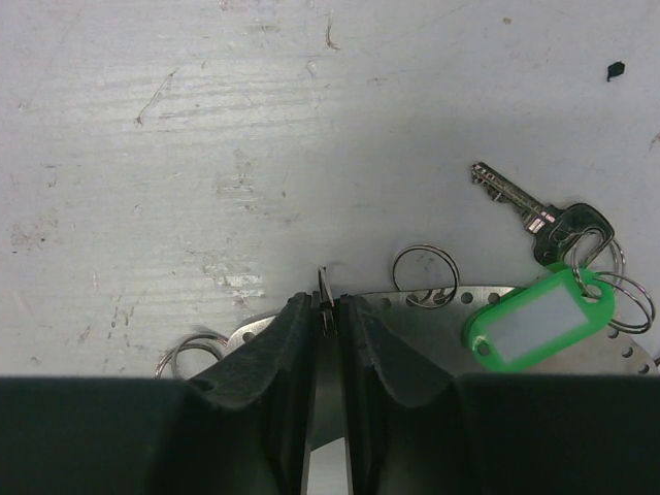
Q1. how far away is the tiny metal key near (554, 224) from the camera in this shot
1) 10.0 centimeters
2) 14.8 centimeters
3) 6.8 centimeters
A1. 2

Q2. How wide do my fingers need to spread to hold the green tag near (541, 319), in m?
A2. 0.023 meters

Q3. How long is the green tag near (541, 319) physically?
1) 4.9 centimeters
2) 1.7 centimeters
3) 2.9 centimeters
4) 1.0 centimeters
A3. 1

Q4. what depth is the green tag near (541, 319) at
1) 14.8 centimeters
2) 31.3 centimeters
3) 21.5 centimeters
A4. 1

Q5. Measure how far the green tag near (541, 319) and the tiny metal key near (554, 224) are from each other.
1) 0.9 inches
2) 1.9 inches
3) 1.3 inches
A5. 3

